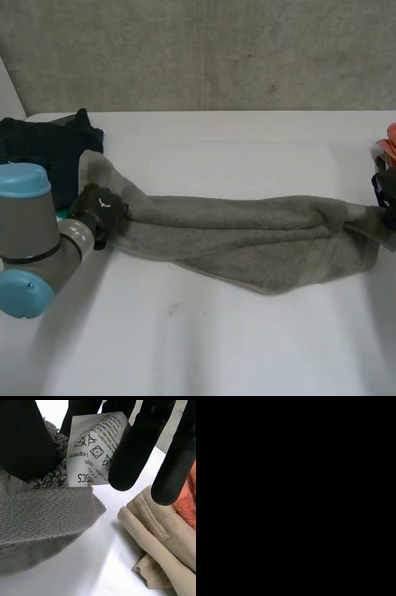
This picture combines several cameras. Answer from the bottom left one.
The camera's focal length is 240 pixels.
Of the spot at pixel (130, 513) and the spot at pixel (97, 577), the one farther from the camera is the spot at pixel (130, 513).
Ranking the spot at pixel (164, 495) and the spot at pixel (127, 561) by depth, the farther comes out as the spot at pixel (127, 561).
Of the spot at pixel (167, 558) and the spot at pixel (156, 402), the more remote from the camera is the spot at pixel (167, 558).
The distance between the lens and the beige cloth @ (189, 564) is 0.226 metres.
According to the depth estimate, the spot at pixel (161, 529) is 0.237 metres from the camera.
